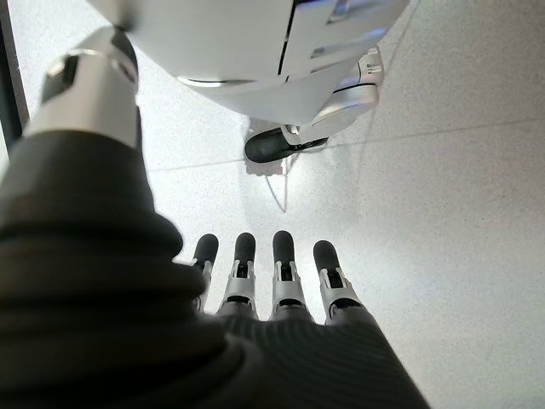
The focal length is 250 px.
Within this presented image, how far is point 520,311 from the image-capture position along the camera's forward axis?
42.8cm

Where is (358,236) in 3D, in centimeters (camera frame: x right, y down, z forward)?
(19.5, 5.4, 45.9)

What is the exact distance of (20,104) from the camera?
1.644 feet

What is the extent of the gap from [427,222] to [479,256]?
0.341 ft

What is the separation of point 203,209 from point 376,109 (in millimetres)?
352

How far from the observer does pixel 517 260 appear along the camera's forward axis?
415 mm

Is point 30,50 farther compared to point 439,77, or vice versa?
point 30,50

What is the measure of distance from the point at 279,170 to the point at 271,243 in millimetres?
139

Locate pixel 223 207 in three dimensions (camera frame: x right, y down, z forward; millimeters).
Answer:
(-52, 1, 492)

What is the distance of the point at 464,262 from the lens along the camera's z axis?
0.433 m

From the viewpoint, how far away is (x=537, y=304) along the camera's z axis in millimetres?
420

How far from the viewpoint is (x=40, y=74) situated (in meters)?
0.493

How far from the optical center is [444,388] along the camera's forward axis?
1.572 feet

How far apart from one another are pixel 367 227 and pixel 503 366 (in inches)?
14.46

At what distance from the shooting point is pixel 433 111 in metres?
0.401

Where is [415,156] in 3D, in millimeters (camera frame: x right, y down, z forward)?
(273, -83, 417)

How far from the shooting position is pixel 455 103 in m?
0.392

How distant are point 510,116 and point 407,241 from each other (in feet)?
0.801

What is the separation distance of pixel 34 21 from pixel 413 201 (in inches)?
30.68
